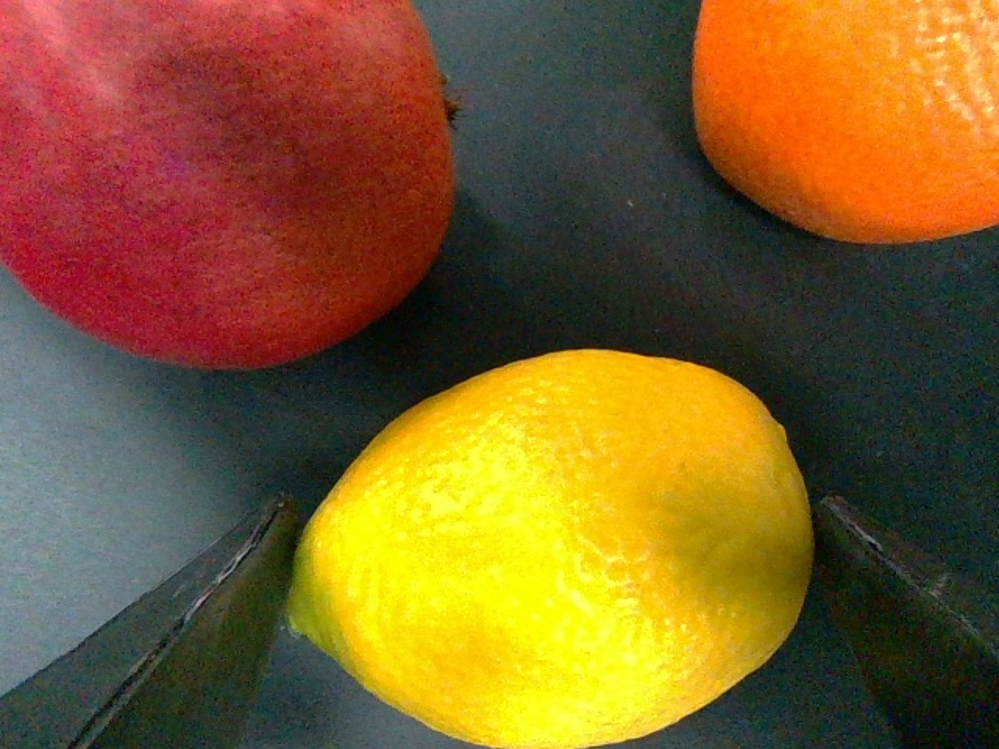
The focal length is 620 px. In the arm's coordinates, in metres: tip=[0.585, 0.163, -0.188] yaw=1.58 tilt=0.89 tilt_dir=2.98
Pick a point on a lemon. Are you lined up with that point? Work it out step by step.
Lemon: at (554, 546)
Going straight down, the gripper lands at: (548, 521)
Error right in the picture ≈ -0.005 m
Error up in the picture ≈ -0.006 m
Picture right, in the arm's axes = (cos(yaw), sin(yaw)) = (cos(1.58), sin(1.58)) = (-0.009, 1.000)
Picture up, in the arm's axes = (-sin(yaw), cos(yaw)) = (-1.000, -0.009)
Move = error right * picture right + error up * picture up = -0.005 * (-0.009, 1.000) + (-0.006) * (-1.000, -0.009) = (0.006, -0.005) m
Goal = tip + move = (0.585, 0.163) + (0.006, -0.005) = (0.591, 0.158) m
Length of the move = sqrt(0.006^2 + (-0.005)^2) = 0.008 m
Lined up (within 0.02 m)? 0.008 < 0.02, so yes
